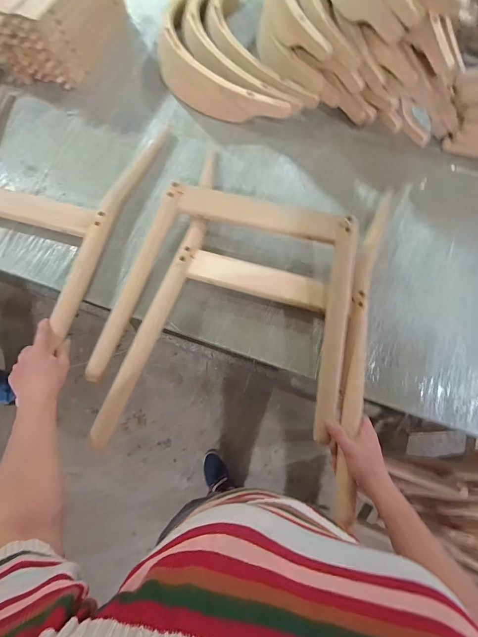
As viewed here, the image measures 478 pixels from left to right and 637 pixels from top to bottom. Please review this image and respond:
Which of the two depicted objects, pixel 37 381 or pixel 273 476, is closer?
pixel 37 381

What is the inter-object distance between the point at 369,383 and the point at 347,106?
0.67 m

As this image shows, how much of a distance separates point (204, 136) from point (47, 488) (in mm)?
776

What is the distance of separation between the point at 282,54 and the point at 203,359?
1055 millimetres

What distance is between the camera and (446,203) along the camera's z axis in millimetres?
759

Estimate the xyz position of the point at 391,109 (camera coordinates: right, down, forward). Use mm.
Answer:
(369, -505, 791)

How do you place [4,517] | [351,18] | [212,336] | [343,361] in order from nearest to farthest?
[4,517]
[343,361]
[212,336]
[351,18]

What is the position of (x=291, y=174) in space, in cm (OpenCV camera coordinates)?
(12.4, -33.8, 77.0)

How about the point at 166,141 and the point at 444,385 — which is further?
the point at 166,141

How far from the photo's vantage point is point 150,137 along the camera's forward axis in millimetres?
795

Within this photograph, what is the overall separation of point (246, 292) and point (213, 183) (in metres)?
0.29

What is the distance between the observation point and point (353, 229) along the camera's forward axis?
0.63 meters

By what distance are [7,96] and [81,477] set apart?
118.2cm

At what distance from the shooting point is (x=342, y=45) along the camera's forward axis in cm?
72.3

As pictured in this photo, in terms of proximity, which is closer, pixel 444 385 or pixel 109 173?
pixel 444 385

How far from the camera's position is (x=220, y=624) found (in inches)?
7.93

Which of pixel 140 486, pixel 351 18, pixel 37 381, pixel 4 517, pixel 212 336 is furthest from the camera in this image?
pixel 140 486

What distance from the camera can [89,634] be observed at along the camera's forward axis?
7.30 inches

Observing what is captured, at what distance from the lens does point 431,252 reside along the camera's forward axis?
0.72 m

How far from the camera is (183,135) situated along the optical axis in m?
0.80

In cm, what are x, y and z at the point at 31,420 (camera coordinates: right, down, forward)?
(-29.2, 14.4, 46.0)

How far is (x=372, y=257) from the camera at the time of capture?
26.81 inches

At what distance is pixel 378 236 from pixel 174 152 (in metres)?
0.51
